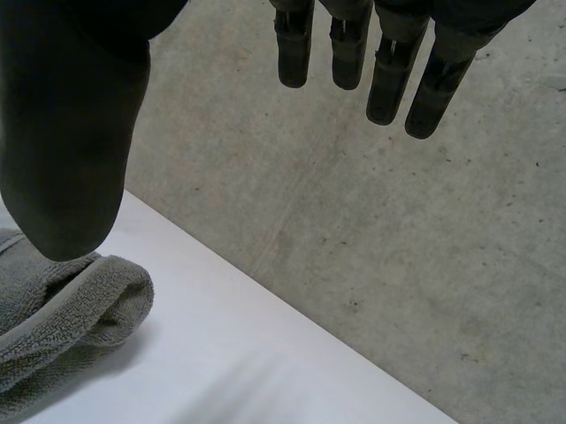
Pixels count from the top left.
<question>What's the length of the vector from pixel column 309, row 177 to pixel column 93, row 345?
A: 102.5 centimeters
B: 32.0 centimeters
C: 69.5 centimeters
D: 47.2 centimeters</question>
<answer>D: 47.2 centimeters</answer>
<question>Check whether pixel column 93, row 345 lies at a greater depth than pixel column 158, row 63.
A: Yes
B: No</question>
<answer>B: No</answer>
<question>I want to know how far pixel column 523, row 261 is from the camera.
A: 12.2 centimeters
B: 26.3 centimeters
C: 56.9 centimeters</question>
<answer>C: 56.9 centimeters</answer>
<question>Pixel column 523, row 261 to pixel column 480, row 374, how far?
A: 20.8 centimeters
B: 31.9 centimeters
C: 8.8 centimeters
D: 13.5 centimeters</question>
<answer>A: 20.8 centimeters</answer>
